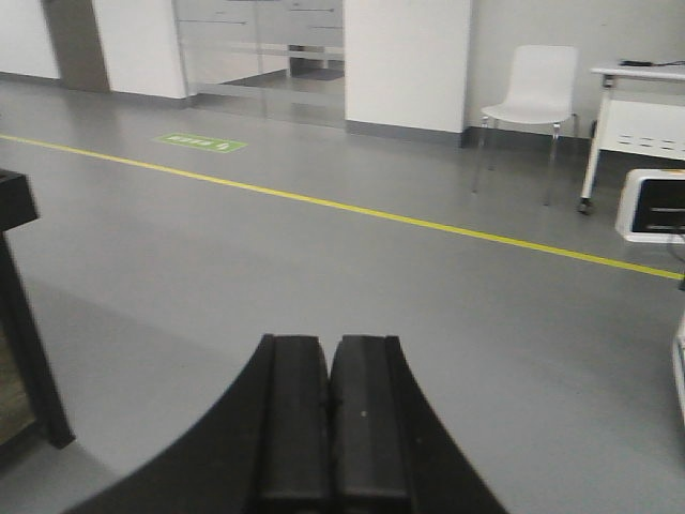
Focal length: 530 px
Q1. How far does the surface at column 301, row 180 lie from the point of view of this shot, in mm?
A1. 3241 mm

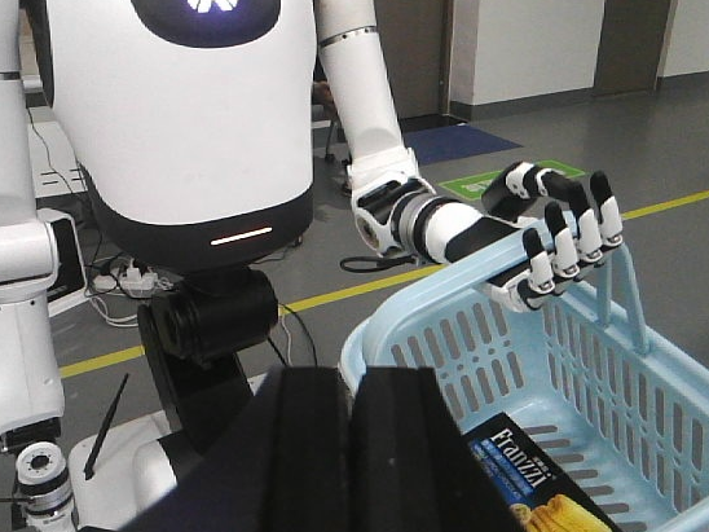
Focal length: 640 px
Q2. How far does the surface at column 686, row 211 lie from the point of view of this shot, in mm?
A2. 2958 mm

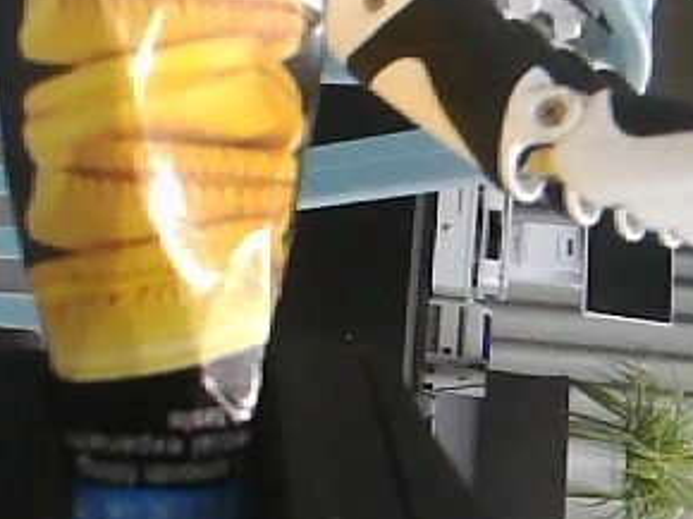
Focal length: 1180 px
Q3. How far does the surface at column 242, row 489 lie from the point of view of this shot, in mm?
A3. 101 mm

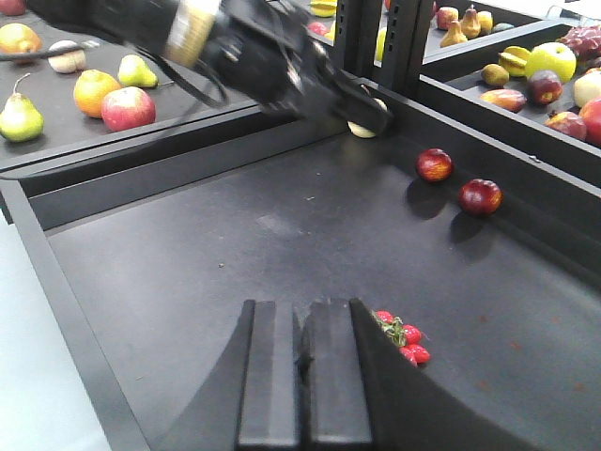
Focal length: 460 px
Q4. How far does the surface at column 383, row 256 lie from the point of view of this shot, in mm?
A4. 674 mm

